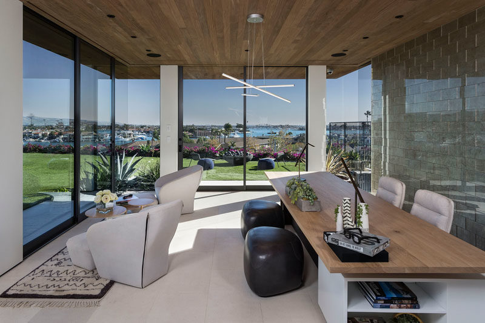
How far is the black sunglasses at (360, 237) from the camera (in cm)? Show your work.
Edges: (347, 228), (378, 243)
True size ≈ 19.7 cm
Size in pixels = √((378 − 347)² + (243 − 228)²) = 34 px
Focal length ≈ 340 px
Depth = focal length × true size ÷ size in pixels = 340 × 19.7 ÷ 34 = 197.0 cm
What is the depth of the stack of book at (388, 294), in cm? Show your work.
Edges: (357, 283), (419, 307)
True size ≈ 38.5 cm
Size in pixels = √((419 − 357)² + (307 − 283)²) = 66 px
Depth = focal length × true size ÷ size in pixels = 340 × 38.5 ÷ 66 = 198.3 cm
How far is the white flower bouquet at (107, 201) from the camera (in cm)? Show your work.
Edges: (105, 189), (105, 213)
True size ≈ 27.0 cm
Size in pixels = 213 − 189 = 24 px
Depth = focal length × true size ÷ size in pixels = 340 × 27.0 ÷ 24 = 382.5 cm
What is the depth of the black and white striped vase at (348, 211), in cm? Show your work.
Edges: (345, 197), (349, 227)
True size ≈ 20.7 cm
Size in pixels = √((349 − 345)² + (227 − 197)²) = 30 px
Depth = focal length × true size ÷ size in pixels = 340 × 20.7 ÷ 30 = 234.6 cm
